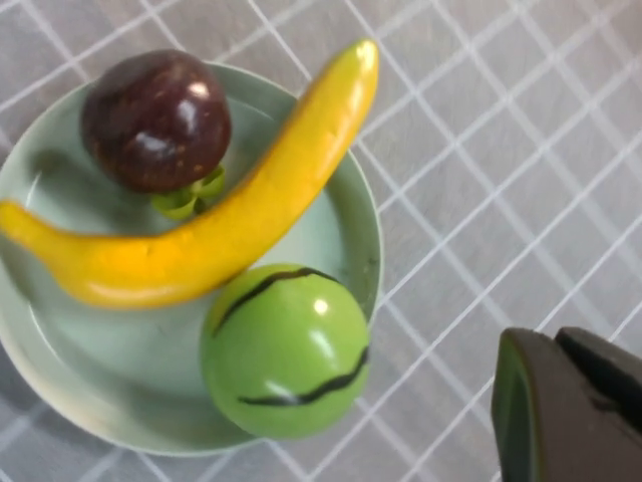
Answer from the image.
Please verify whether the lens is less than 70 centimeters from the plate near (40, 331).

Yes.

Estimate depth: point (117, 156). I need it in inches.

10.3 inches.

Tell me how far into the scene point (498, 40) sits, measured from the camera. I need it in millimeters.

367 millimeters.

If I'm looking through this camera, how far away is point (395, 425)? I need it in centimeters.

32.5 centimeters.

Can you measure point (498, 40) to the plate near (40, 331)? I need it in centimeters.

29.8 centimeters.

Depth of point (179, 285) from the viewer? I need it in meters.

0.269 meters.

